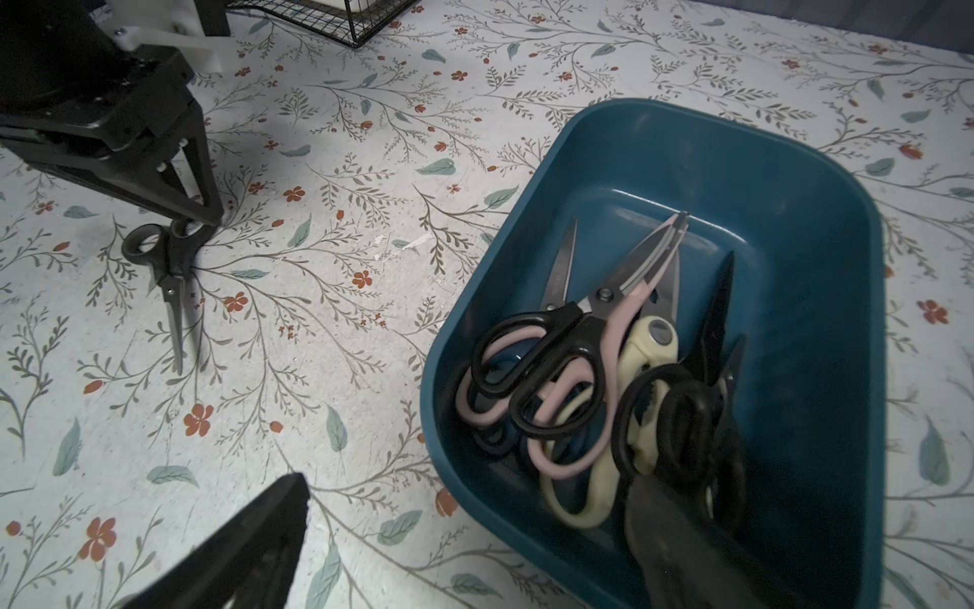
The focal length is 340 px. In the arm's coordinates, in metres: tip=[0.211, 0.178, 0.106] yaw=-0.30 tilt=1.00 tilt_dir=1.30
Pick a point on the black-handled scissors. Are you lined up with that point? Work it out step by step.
Black-handled scissors: pixel (170, 255)
Where the gripper would land, going straight down: (477, 499)
Error right in the picture: about -0.225 m
Error up in the picture: about 0.145 m
Picture right, in the arm's axes = (cos(yaw), sin(yaw)) = (cos(-0.30), sin(-0.30)) = (0.955, -0.296)
Picture up, in the arm's axes = (-sin(yaw), cos(yaw)) = (0.296, 0.955)
Move = error right * picture right + error up * picture up = -0.225 * (0.955, -0.296) + 0.145 * (0.296, 0.955) = (-0.172, 0.205) m
Target = tip + move = (0.211, 0.178) + (-0.172, 0.205) = (0.039, 0.383) m
Length of the move = sqrt((-0.172)^2 + 0.205^2) = 0.268 m
Lined up (within 0.02 m)? 0.268 >= 0.02, so no
